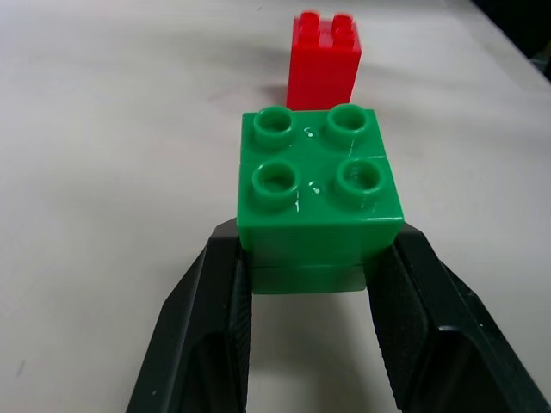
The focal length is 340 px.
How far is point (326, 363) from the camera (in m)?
0.087
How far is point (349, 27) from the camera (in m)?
0.149
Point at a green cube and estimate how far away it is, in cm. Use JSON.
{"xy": [318, 206], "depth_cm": 7.1}
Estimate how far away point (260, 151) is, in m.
0.080
